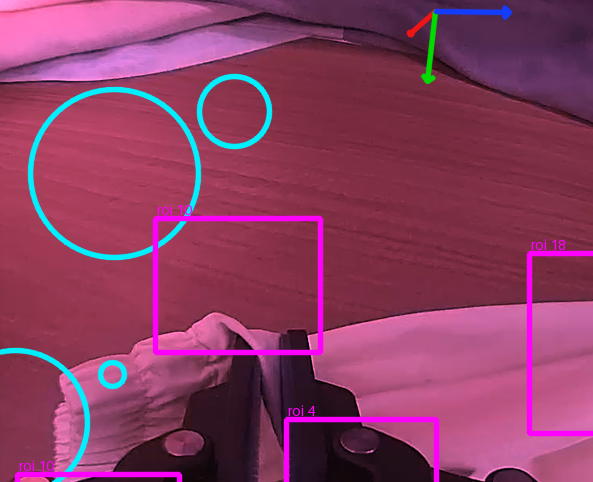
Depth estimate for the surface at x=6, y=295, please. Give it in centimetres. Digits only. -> 17.6
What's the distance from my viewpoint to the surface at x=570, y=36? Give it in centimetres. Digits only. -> 22.9
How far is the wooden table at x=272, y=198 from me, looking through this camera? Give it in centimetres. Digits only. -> 20.5
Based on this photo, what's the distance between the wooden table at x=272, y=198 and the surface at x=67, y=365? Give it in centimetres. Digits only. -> 10.7
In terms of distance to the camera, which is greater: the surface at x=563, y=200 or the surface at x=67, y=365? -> surface at x=563, y=200
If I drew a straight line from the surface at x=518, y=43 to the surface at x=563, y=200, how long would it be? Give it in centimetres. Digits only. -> 9.3
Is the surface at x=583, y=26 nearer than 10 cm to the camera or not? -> No.
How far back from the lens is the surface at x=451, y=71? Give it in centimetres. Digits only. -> 25.6
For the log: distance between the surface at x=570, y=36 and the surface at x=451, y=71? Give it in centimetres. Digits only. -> 7.6
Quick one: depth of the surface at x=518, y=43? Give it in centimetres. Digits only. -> 23.9
